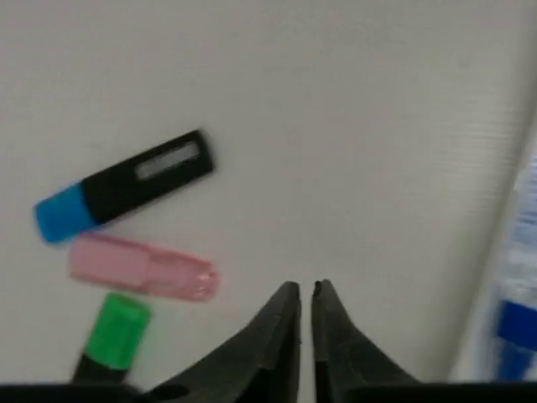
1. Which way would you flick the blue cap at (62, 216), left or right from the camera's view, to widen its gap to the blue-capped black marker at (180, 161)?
Left
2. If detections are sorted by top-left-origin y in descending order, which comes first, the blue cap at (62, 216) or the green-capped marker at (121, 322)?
The green-capped marker
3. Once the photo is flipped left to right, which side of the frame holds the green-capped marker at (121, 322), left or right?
Right
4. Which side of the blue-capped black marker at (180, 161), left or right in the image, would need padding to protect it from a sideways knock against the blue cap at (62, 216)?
Left
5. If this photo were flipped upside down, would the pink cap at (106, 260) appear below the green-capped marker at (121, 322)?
Yes
